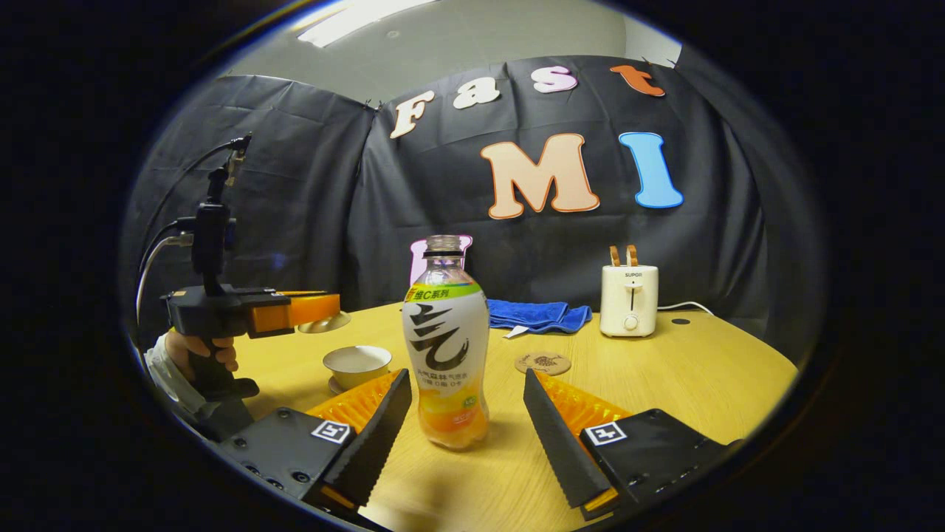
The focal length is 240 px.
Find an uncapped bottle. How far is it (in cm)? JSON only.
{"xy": [446, 347], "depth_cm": 14.1}
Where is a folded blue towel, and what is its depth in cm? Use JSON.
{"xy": [537, 314], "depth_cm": 61.8}
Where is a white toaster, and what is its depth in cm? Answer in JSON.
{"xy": [629, 299], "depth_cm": 40.3}
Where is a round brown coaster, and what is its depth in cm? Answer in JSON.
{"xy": [543, 363], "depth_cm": 36.1}
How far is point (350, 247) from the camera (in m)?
1.017
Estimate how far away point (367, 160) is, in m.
1.007
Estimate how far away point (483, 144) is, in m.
0.780
